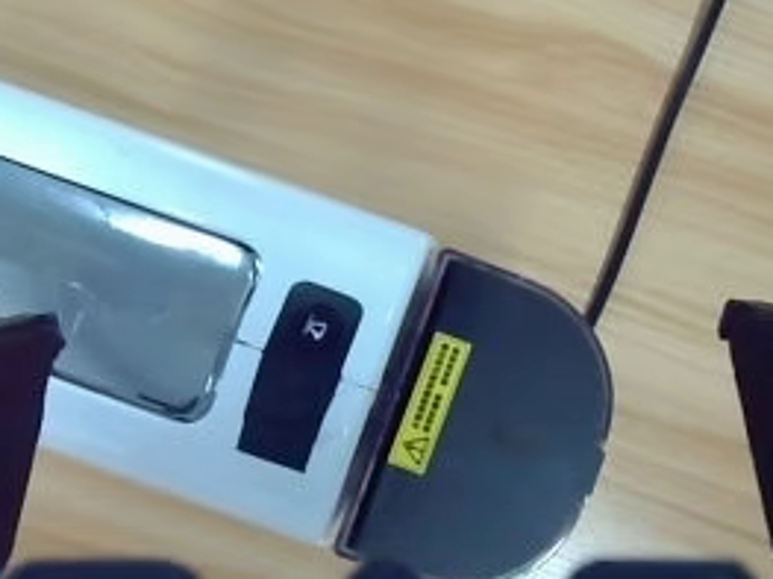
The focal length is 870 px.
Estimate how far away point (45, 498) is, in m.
0.448
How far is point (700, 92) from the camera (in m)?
0.446
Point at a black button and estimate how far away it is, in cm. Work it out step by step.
Pixel: (295, 383)
Edges: (267, 460), (329, 288)
Size in pixels = √((329 − 267)² + (460 − 288)²) = 183 px
Real size ≈ 4.8 cm
Depth = focal length × real size ÷ size in pixels = 870 × 4.8 ÷ 183 = 22.8 cm
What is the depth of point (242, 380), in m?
0.225
